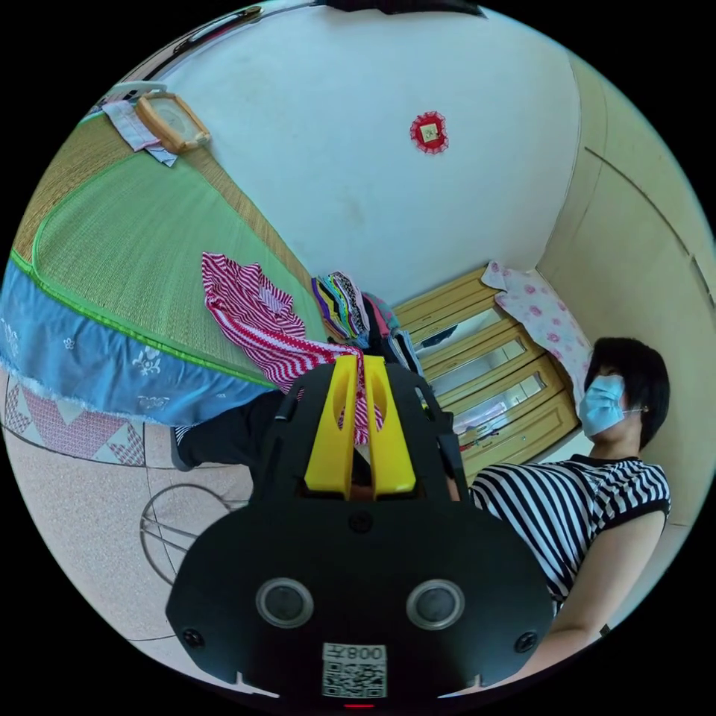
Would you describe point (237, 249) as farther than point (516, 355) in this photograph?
No

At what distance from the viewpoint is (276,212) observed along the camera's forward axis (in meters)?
1.062

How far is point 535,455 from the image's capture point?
59.04 inches

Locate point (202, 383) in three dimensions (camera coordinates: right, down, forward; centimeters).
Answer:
(-39.1, 4.3, 42.7)

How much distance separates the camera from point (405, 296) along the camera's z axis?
2.341 meters

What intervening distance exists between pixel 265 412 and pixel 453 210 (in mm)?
1988

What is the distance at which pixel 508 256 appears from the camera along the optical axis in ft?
6.934

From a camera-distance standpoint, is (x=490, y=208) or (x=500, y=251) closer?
(x=490, y=208)

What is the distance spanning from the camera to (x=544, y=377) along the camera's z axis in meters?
1.634

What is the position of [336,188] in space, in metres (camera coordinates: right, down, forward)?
(-0.158, -1.127, 1.045)

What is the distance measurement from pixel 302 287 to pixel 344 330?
475 mm

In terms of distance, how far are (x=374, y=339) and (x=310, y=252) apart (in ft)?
3.015

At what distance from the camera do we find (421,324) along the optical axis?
223.7 cm

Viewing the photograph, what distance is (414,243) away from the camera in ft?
5.415

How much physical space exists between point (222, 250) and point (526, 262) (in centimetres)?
358.9

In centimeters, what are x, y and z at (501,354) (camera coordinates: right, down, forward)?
(143.3, -11.7, 186.6)

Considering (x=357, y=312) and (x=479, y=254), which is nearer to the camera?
(x=357, y=312)

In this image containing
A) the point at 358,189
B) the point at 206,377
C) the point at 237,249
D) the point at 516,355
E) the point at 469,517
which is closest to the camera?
the point at 469,517

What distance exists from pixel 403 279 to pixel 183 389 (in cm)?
210.1

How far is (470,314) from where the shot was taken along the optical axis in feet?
6.754

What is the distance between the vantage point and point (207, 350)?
41.7cm

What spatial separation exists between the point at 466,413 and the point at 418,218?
71.30 inches

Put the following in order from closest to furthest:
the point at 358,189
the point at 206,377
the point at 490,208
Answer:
1. the point at 206,377
2. the point at 358,189
3. the point at 490,208
